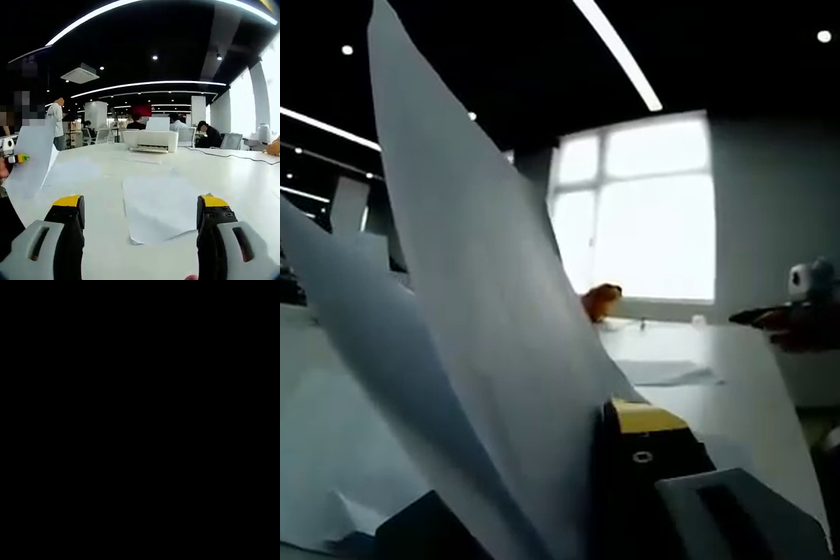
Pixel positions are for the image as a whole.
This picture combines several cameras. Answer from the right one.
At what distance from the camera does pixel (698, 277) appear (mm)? 2328 mm
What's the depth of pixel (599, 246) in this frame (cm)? 284.6 cm
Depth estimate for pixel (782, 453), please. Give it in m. 0.178 m
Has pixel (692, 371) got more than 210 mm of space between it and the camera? Yes
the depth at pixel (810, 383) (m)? 1.812 m
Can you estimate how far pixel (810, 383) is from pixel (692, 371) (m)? 2.305 m
